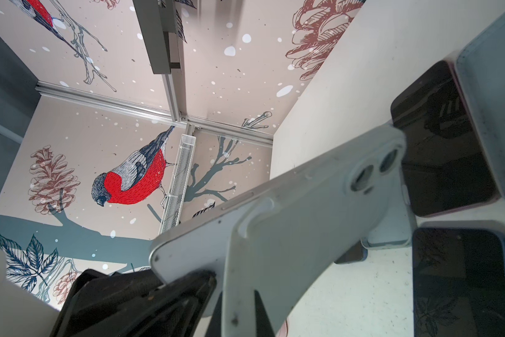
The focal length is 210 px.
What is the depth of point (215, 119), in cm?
87.4
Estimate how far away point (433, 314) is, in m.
0.191
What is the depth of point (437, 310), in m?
0.188
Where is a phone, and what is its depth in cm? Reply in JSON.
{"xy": [449, 180], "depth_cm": 19.7}
